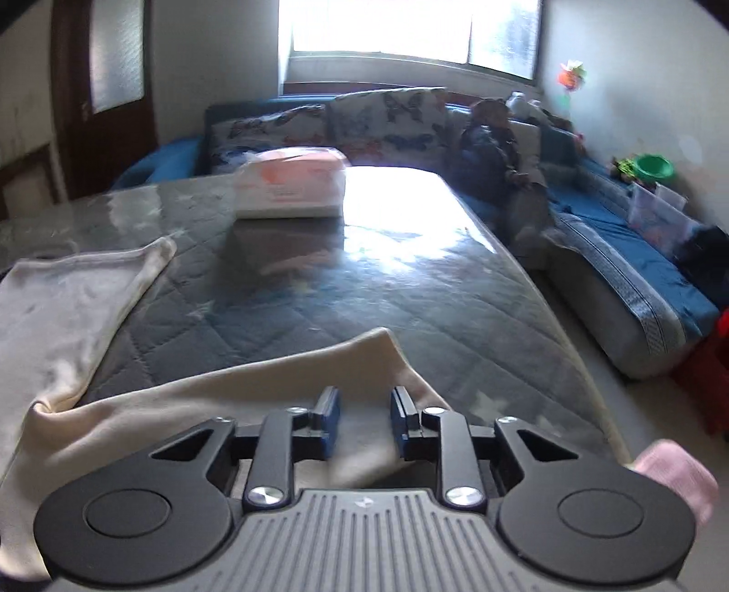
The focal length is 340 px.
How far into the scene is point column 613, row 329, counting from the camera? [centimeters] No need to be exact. It's about 105 centimeters away.
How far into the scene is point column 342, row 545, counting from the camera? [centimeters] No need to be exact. It's about 4 centimeters away.
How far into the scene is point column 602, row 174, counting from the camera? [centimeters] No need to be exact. It's about 158 centimeters away.
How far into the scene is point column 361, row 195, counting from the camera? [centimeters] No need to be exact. It's about 42 centimeters away.
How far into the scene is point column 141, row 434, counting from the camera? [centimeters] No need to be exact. It's about 13 centimeters away.
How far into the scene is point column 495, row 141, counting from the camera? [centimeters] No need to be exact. It's about 140 centimeters away.
